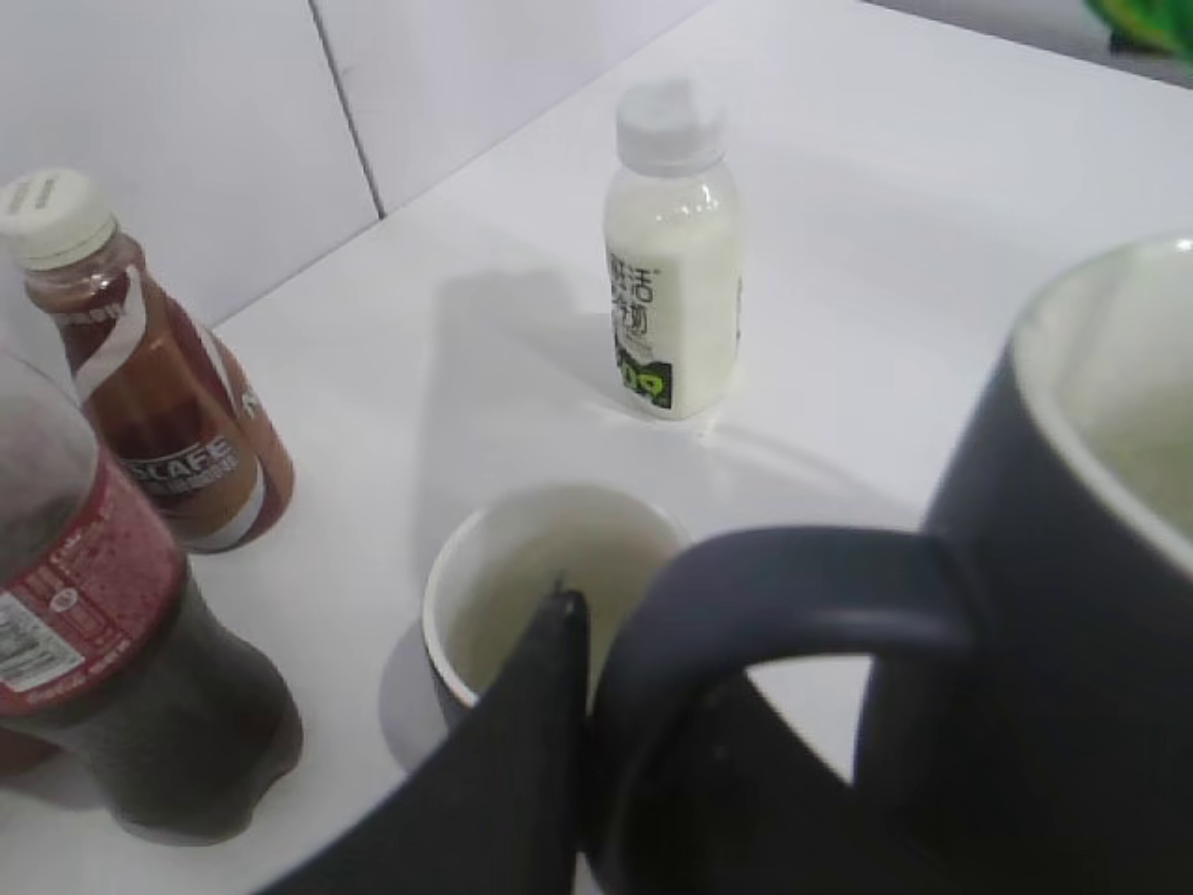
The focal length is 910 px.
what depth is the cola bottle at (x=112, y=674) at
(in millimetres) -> It's roughly 226 mm from the lens.
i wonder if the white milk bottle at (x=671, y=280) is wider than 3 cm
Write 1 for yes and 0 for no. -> 1
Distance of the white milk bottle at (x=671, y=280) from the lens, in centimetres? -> The camera is 35.0 cm from the white milk bottle at (x=671, y=280).
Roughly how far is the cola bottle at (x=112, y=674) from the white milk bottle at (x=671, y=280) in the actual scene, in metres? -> Approximately 0.224 m.
